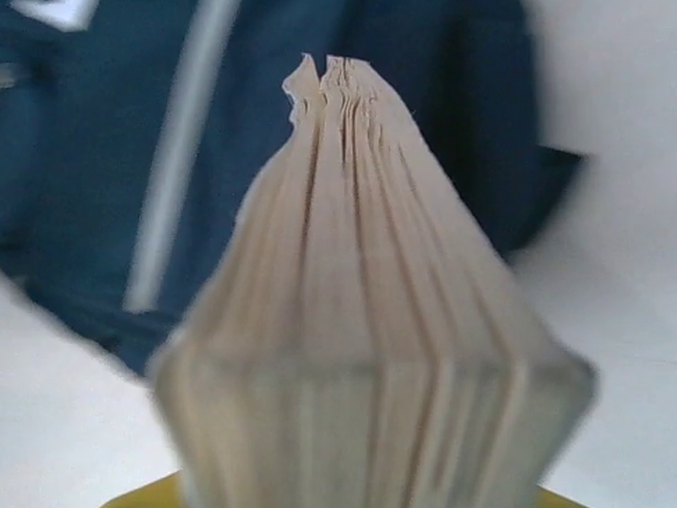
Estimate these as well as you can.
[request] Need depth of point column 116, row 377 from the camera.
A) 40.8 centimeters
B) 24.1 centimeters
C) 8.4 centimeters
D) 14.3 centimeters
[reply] A) 40.8 centimeters
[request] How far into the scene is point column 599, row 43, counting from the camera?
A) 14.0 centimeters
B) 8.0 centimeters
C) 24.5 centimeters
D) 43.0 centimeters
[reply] C) 24.5 centimeters
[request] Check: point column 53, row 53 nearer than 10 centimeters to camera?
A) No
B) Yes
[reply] A) No
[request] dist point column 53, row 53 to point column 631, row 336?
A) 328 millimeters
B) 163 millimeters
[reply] A) 328 millimeters
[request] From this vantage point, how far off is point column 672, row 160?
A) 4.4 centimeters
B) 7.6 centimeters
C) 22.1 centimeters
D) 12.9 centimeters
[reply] C) 22.1 centimeters
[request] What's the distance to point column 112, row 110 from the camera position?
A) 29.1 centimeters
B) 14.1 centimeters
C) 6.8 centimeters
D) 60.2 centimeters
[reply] A) 29.1 centimeters
